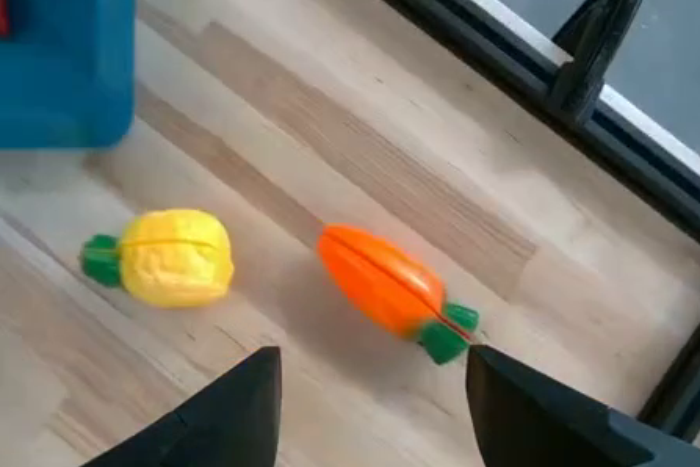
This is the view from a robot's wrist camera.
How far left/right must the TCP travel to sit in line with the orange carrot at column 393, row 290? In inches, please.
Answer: right by 0.7 inches
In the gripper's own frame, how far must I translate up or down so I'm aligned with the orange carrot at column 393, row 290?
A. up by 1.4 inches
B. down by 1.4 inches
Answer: B
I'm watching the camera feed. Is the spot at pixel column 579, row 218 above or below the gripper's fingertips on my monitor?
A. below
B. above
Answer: B
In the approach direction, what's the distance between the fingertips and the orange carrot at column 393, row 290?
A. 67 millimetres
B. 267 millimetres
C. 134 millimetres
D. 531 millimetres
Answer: C
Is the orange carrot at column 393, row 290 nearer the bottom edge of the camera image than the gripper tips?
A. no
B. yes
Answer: A
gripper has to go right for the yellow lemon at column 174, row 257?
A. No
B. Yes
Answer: A
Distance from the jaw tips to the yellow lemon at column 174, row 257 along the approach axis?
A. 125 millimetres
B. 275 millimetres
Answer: A
